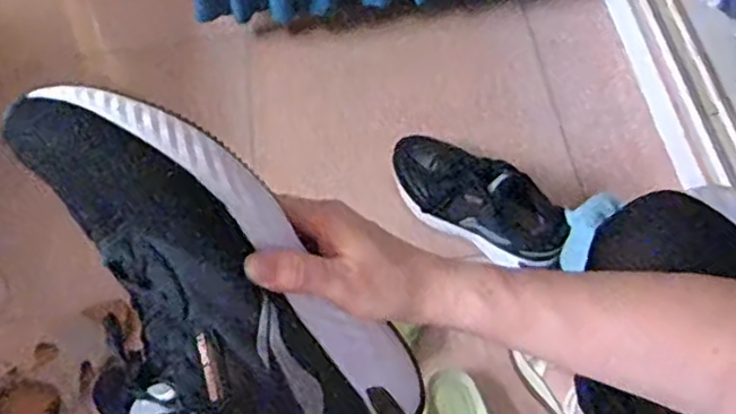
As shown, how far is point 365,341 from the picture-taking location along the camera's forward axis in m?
0.44

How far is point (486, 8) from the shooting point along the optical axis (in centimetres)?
121.7

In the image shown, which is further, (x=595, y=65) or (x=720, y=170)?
(x=595, y=65)

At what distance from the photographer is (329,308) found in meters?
0.43

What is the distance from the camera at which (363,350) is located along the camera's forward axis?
44.2cm

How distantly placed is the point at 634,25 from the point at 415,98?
383mm

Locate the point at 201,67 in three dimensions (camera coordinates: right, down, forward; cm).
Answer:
(-29.6, -24.9, 128.7)

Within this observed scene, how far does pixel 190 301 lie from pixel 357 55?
2.866 feet

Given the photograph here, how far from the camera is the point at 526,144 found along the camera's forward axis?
1137 millimetres

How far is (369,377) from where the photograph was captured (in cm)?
44.6

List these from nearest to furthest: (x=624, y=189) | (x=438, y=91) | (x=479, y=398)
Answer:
(x=479, y=398), (x=624, y=189), (x=438, y=91)

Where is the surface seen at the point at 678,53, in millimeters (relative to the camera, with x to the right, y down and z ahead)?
(482, -238, 1110)

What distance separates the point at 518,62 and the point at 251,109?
45.8 cm

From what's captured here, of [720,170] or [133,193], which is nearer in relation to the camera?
[133,193]

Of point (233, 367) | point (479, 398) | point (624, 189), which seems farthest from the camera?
point (624, 189)

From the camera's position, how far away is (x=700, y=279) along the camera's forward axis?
42.4cm

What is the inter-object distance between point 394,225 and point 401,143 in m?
0.13

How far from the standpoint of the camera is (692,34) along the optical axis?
3.805 feet

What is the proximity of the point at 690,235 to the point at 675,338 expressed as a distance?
14.7 cm

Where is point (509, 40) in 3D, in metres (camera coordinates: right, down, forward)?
(0.240, -0.283, 1.220)

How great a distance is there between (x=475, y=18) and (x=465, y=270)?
2.854 ft

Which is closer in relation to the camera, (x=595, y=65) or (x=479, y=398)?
(x=479, y=398)

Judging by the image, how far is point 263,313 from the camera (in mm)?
398
